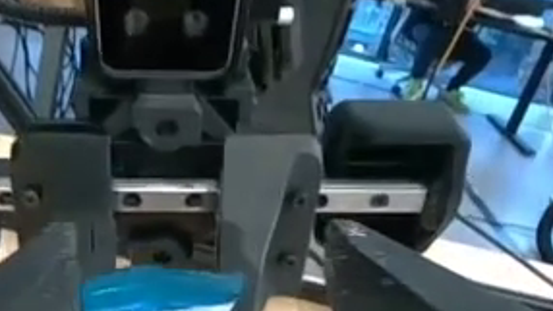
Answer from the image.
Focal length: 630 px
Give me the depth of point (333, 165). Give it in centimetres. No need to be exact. 21 centimetres
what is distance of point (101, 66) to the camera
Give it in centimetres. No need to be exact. 20 centimetres
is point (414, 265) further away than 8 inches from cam no
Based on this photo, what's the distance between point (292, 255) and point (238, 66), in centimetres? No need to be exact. 6 centimetres
